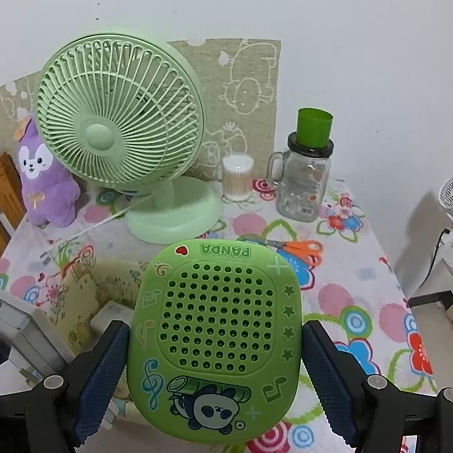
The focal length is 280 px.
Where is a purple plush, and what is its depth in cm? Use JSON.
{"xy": [47, 182], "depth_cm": 43.1}
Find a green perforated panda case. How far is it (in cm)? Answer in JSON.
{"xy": [218, 332], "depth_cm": 11.4}
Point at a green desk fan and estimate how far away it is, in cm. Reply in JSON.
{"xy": [117, 136], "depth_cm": 26.5}
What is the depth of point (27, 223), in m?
0.507
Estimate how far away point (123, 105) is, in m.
0.238
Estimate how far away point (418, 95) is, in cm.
41.0
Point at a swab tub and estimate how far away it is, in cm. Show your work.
Position in the image: (237, 177)
Opposite edges: (237, 153), (237, 201)
Size in the image = 201 - 153 = 48 px
True size ≈ 8.8 cm
Depth = focal length × true size / size in the image = 280 × 8.8 / 48 = 51.3 cm
